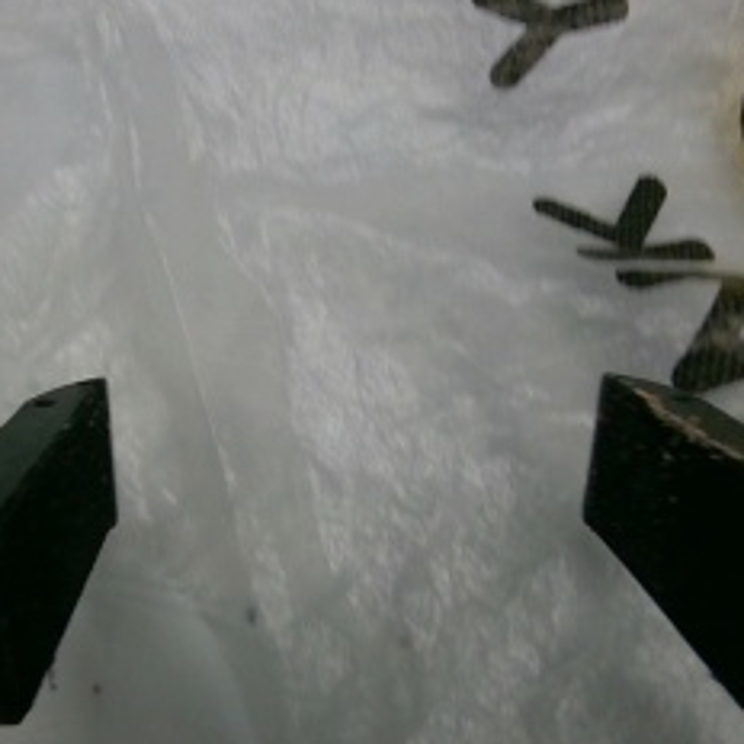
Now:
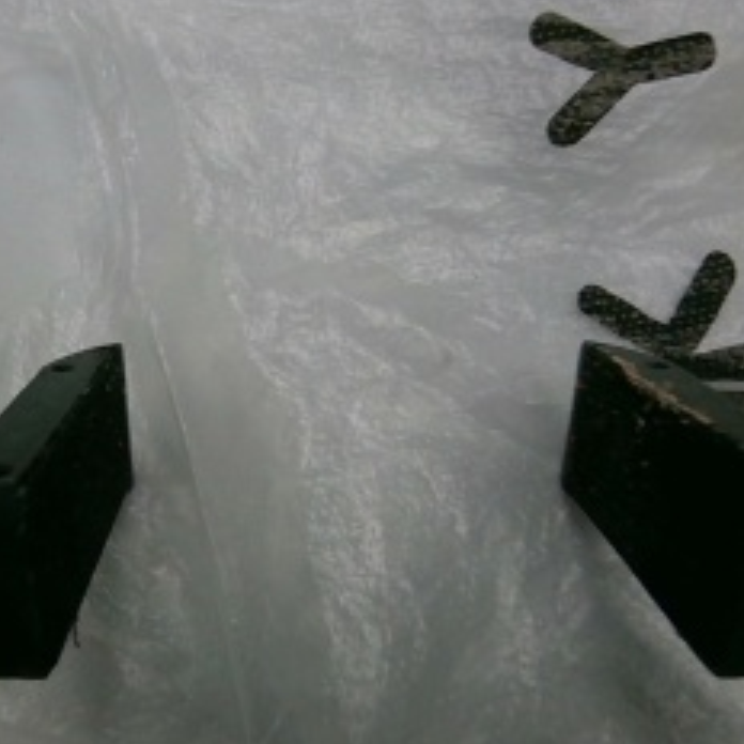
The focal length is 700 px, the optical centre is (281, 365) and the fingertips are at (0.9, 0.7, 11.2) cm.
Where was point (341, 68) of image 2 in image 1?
[312, 29]
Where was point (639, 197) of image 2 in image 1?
[575, 131]
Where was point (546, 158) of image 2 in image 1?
[491, 100]
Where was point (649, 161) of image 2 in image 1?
[580, 101]
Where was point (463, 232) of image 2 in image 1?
[425, 165]
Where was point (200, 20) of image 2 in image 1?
out of view
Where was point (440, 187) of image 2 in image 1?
[401, 126]
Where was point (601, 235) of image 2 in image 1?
[545, 164]
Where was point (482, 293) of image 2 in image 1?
[448, 214]
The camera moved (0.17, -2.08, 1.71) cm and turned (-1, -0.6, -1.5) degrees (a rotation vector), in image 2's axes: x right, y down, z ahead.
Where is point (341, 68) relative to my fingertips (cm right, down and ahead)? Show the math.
Match in image 1: (312, 29)
Lens distortion: small
Corrected for the turn = (312, 29) rotated by (1, 0.6, 1.5) degrees = (329, 15)
Parallax in y = 15 − 68 = -53 px
Pixels from centre = 15 − 365 = -350 px
Depth = (focal length × move down − pixels from centre × move ahead) / parallax = (700 × (-2.08) − (-350) × 1.71) / (-53) = (-1456 − (-598.5)) / (-53) = -857.5 / (-53) = 16.2 cm
Right of the camera = (x − centre x) × depth / focal length = (341 − 281) × 16.2 / 700 = 1.4 cm
Down from the camera = (y − centre y) × depth / focal length = (68 − 365) × 16.2 / 700 = -6.9 cm
From the fingertips = (right, down, depth) − fingertips = (1.4, -6.9, 16.2) − (0.9, 0.7, 11.2) = (0.5, -7.6, 5.0) cm
Between the fingers? no
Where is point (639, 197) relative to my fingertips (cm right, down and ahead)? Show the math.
Match in image 1: (575, 131)
Lens distortion: small
Corrected for the turn = (575, 131) rotated by (1, 0.6, 1.5) degrees = (592, 124)
Parallax in y = 124 − 197 = -73 px
Pixels from centre = 124 − 365 = -241 px
Depth = (focal length × move down − pixels from centre × move ahead) / parallax = (700 × (-2.08) − (-241) × 1.71) / (-73) = (-1456 − (-412.11)) / (-73) = -1043.89 / (-73) = 14.3 cm
Right of the camera = (x − centre x) × depth / focal length = (639 − 281) × 14.3 / 700 = 7.3 cm
Down from the camera = (y − centre y) × depth / focal length = (197 − 365) × 14.3 / 700 = -3.4 cm
From the fingertips = (right, down, depth) − fingertips = (7.3, -3.4, 14.3) − (0.9, 0.7, 11.2) = (6.4, -4.1, 3.1) cm
Between the fingers? no
